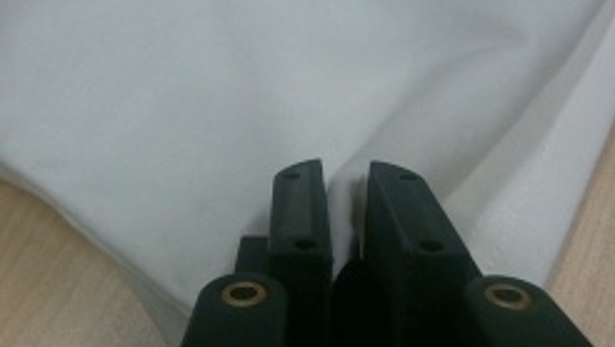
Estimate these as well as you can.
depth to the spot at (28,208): 15 centimetres
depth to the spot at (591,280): 13 centimetres
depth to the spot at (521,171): 13 centimetres
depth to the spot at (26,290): 13 centimetres
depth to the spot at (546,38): 15 centimetres
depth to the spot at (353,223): 11 centimetres
